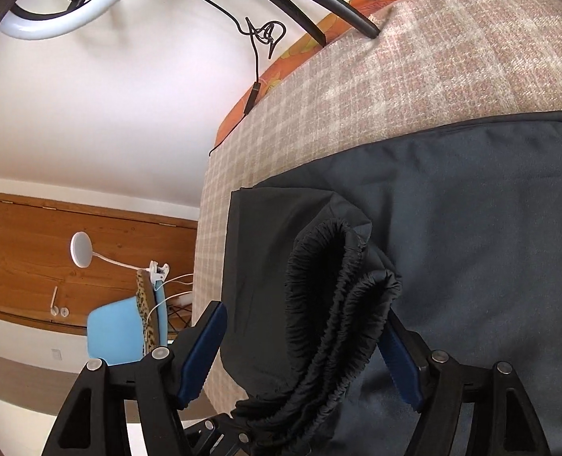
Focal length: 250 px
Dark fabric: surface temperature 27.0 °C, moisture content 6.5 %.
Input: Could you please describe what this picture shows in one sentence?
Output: A black robotic gripper with blue pads is at a dark piece of fabric with a gathered edge, lying on a beige checked cloth, with a wooden door or cabinet and a light blue chair in the background.
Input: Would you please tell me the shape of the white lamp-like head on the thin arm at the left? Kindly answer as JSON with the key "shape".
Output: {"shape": "round"}
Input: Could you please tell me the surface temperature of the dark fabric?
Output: The surface temperature of the dark fabric is 27.0 °C.
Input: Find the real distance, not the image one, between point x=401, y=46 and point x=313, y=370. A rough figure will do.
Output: I'd say 23 cm.
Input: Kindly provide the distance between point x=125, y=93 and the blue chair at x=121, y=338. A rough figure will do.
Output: Close to 105 cm.
